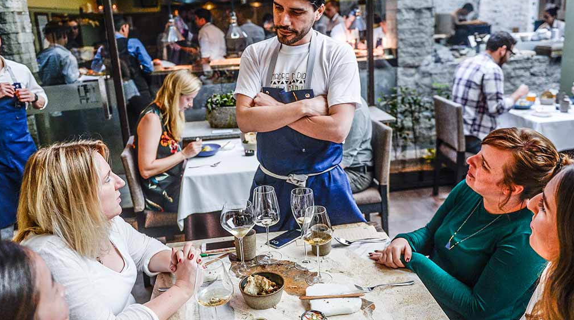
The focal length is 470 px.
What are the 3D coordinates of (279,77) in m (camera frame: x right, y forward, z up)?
(-0.04, 2.15, 0.38)

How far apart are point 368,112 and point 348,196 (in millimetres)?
1512

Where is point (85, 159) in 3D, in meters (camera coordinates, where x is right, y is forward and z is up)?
(-0.62, 1.45, 0.00)

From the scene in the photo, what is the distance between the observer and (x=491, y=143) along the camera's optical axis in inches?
64.6

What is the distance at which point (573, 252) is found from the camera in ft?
3.30

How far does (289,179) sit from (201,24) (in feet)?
13.0

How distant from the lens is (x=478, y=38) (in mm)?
6066

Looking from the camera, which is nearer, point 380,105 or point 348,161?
point 348,161

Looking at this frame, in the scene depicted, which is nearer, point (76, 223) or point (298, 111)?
point (76, 223)

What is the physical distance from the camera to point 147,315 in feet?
4.48

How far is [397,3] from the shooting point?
501cm

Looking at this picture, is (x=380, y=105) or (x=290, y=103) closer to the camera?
(x=290, y=103)

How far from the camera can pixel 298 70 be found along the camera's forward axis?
2124 millimetres

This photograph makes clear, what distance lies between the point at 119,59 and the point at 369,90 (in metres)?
2.57

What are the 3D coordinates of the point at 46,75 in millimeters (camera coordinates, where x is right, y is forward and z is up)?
(-2243, 4381, 787)

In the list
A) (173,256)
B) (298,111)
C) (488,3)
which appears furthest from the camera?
(488,3)

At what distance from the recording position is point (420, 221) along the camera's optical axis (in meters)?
4.12

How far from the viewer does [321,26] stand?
5366 millimetres

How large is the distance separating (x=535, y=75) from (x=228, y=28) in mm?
3778

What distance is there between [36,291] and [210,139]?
3.14 m

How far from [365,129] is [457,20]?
4144 millimetres

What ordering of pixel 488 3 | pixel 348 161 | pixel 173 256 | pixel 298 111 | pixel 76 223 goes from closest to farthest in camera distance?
1. pixel 76 223
2. pixel 173 256
3. pixel 298 111
4. pixel 348 161
5. pixel 488 3

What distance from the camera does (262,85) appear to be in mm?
2190
